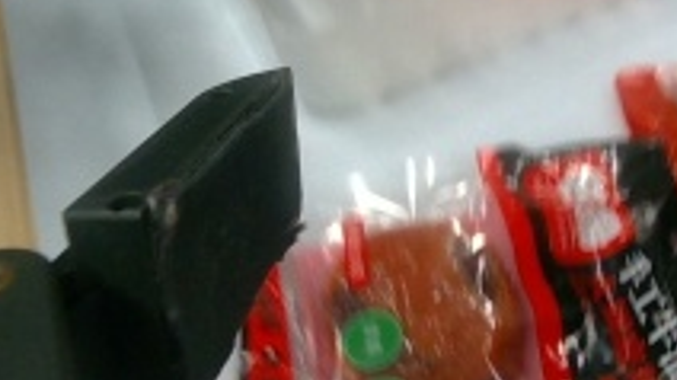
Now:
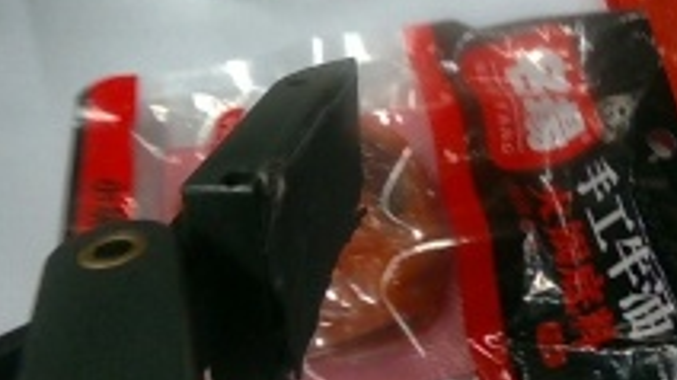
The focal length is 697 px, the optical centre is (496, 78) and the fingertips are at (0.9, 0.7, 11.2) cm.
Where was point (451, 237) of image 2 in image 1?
[529, 315]
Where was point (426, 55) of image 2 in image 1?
[495, 173]
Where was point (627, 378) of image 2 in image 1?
out of view
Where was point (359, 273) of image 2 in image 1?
[463, 342]
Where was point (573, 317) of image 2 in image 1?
[625, 372]
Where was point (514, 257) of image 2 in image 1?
[577, 329]
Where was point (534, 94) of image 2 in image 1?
[581, 203]
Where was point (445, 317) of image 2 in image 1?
[527, 375]
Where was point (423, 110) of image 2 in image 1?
[497, 217]
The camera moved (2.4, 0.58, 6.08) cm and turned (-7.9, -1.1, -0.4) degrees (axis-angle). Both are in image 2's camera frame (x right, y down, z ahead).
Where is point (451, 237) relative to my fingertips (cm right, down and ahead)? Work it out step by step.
Match in image 1: (529, 315)
Lens distortion: small
With the camera's turn undone = (529, 315) rotated by (7.9, 1.1, 0.4) degrees = (540, 212)
Disparity in x = 540 - 451 = 89 px
Pixels from centre = 540 - 496 = 44 px
Depth = (focal length × move right - pixels from centre × move ahead) / disparity = (697 × 2.4 - 44 × 6.08) / 89 = (1672.8 - 267.52) / 89 = 1405.28 / 89 = 15.8 cm
Right of the camera = (x - centre x) × depth / focal length = (451 - 496) × 15.8 / 697 = -1.0 cm
Down from the camera = (y - centre y) × depth / focal length = (237 - 78) × 15.8 / 697 = 3.6 cm
Offset = (right, down, depth) - fingertips = (-1.0, 3.6, 15.8) - (0.9, 0.7, 11.2) = (-1.9, 2.9, 4.6) cm
Would closing now pinch that exact spot? no
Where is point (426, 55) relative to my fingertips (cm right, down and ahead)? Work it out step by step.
Match in image 1: (495, 173)
Lens distortion: small
With the camera's turn undone = (495, 173) rotated by (7.9, 1.1, 0.4) degrees = (508, 76)
Disparity in x = 508 - 426 = 82 px
Pixels from centre = 508 - 496 = 12 px
Depth = (focal length × move right - pixels from centre × move ahead) / disparity = (697 × 2.4 - 12 × 6.08) / 82 = (1672.8 - 72.96) / 82 = 1599.84 / 82 = 19.5 cm
Right of the camera = (x - centre x) × depth / focal length = (426 - 496) × 19.5 / 697 = -2.0 cm
Down from the camera = (y - centre y) × depth / focal length = (55 - 78) × 19.5 / 697 = -0.6 cm
Offset = (right, down, depth) - fingertips = (-2.0, -0.6, 19.5) - (0.9, 0.7, 11.2) = (-2.9, -1.3, 8.3) cm
Would closing now pinch that exact spot? no
